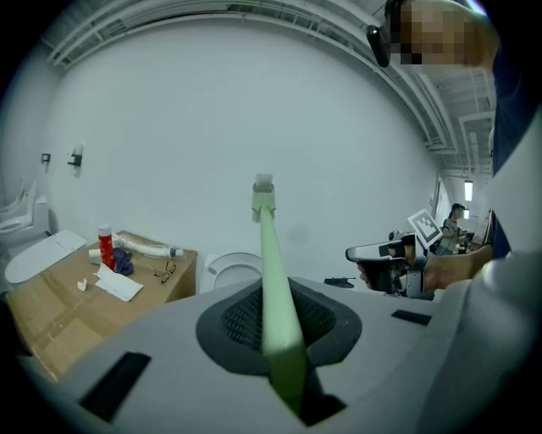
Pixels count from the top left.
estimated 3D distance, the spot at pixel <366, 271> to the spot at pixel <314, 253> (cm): 64.6
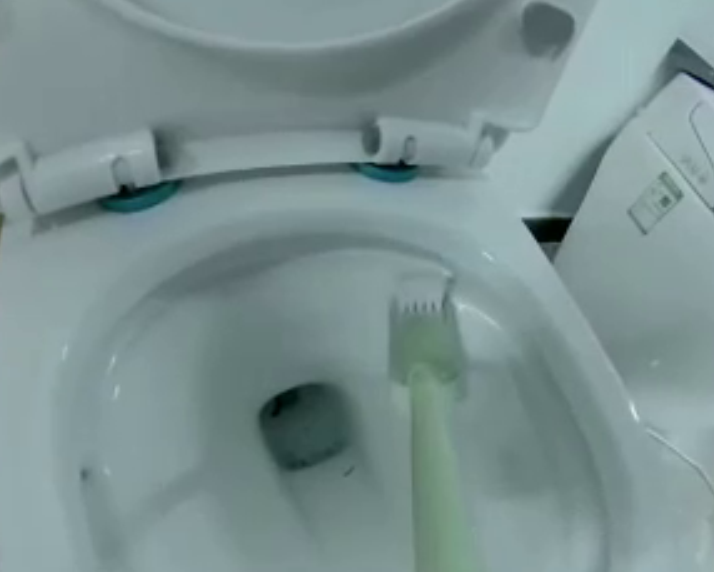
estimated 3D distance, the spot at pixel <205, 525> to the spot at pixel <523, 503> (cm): 22.8
